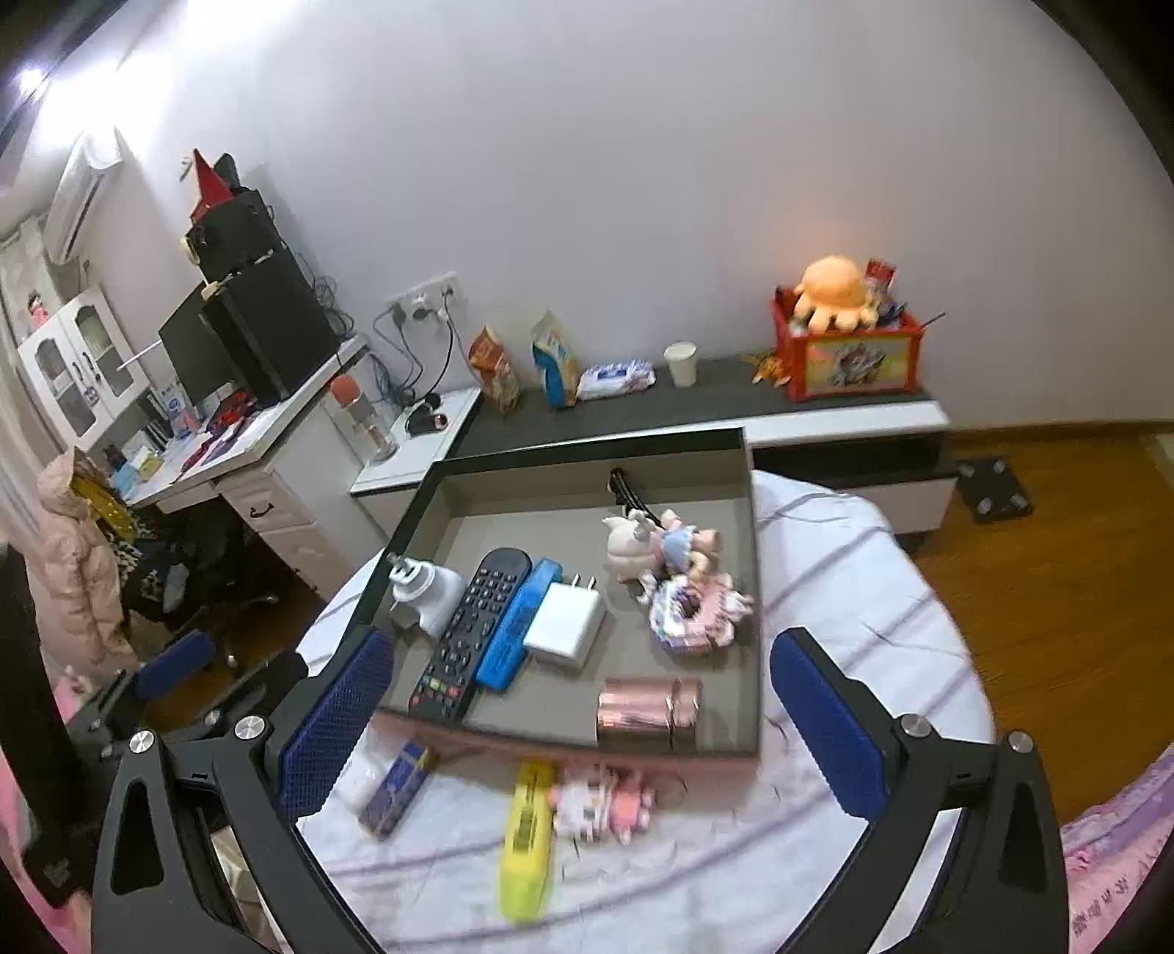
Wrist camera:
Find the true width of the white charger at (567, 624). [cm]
4.3 cm

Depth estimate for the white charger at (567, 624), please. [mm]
283 mm

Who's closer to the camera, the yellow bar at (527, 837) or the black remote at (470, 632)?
the yellow bar

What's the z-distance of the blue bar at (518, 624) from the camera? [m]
0.302 m

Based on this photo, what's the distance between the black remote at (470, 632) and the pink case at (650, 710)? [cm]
15.3 cm

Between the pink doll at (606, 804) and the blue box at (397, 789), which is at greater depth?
the blue box

